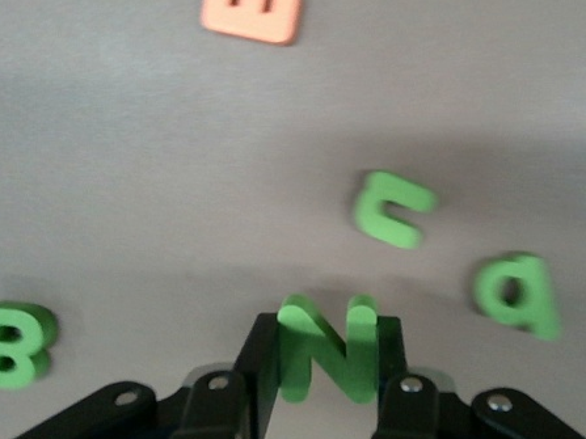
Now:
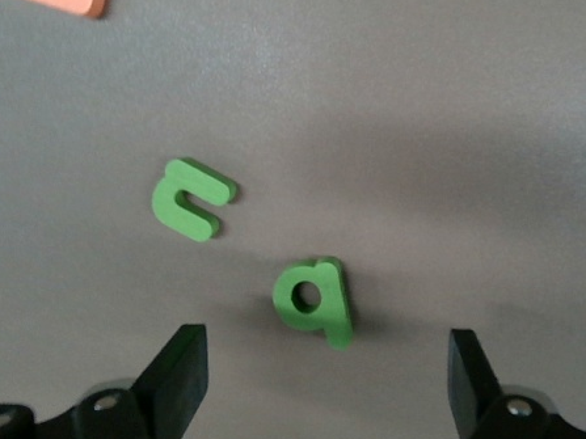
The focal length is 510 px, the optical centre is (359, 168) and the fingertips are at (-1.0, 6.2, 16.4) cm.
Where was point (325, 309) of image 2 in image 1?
[537, 302]
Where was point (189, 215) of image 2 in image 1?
[394, 224]
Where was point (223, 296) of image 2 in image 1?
[434, 302]
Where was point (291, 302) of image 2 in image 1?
[498, 298]
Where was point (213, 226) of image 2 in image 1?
[417, 232]
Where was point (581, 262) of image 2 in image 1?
out of view
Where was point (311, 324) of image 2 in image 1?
[520, 317]
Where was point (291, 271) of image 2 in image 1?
[501, 269]
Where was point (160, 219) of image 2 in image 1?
[367, 230]
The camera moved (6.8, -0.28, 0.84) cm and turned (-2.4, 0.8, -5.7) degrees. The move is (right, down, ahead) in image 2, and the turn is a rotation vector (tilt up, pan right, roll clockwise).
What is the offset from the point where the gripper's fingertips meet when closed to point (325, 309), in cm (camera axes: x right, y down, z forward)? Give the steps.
In image 1: (537, 302)
Lens distortion: small
With the camera's turn undone = (537, 302) rotated by (2.4, -0.8, 5.7) degrees = (514, 295)
Parallax in x = 514 - 325 = 189 px
Pixels from centre = 514 - 359 = 155 px
Depth = (focal length * move right - pixels from centre * move ahead) / parallax = (510 * 6.8 - 155 * 0.84) / 189 = (3468 - 130.2) / 189 = 3337.8 / 189 = 17.7 cm
Right of the camera = (x - centre x) * depth / focal length = (325 - 359) * 17.7 / 510 = -1.2 cm
Down from the camera = (y - centre y) * depth / focal length = (309 - 168) * 17.7 / 510 = 4.9 cm
Offset = (right, down, depth) - fingertips = (-1.2, 4.9, 17.7) - (-1.0, 6.2, 16.4) = (-0.2, -1.3, 1.3) cm
Between the fingers? maybe
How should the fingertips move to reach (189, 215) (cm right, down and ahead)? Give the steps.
In image 1: (394, 224)
Lens distortion: small
With the camera's turn undone = (394, 224) rotated by (2.4, -0.8, 5.7) degrees = (382, 205)
Parallax in x = 382 - 189 = 193 px
Pixels from centre = 382 - 359 = 23 px
Depth = (focal length * move right - pixels from centre * move ahead) / parallax = (510 * 6.8 - 23 * 0.84) / 193 = (3468 - 19.32) / 193 = 3448.68 / 193 = 17.9 cm
Right of the camera = (x - centre x) * depth / focal length = (189 - 359) * 17.9 / 510 = -6.0 cm
Down from the camera = (y - centre y) * depth / focal length = (215 - 168) * 17.9 / 510 = 1.6 cm
Offset = (right, down, depth) - fingertips = (-6.0, 1.6, 17.9) - (-1.0, 6.2, 16.4) = (-5.0, -4.6, 1.5) cm
Between the fingers? no
